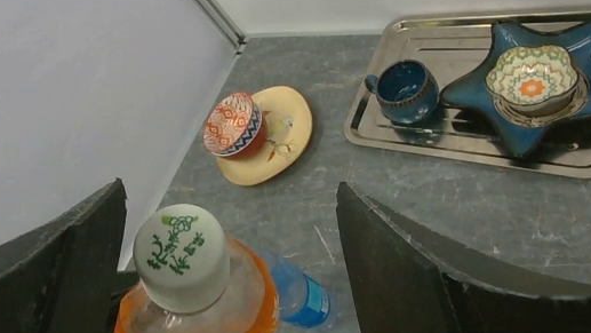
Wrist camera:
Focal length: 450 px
(1) Of the dark blue cup and the white cap at (182, 248), which object has the smaller physical size?
Solution: The white cap
(2) Toward which side of the frame must the white cap at (182, 248) be moved to get to the dark blue cup? Say left or right.
Solution: Right
(3) which direction in depth does the white cap at (182, 248) travel to get to the dark blue cup: farther from the camera or closer to it?
Solution: Farther
(4) Which way does the white cap at (182, 248) have to go in the picture to reach the dark blue cup? Up or down?
Solution: Up
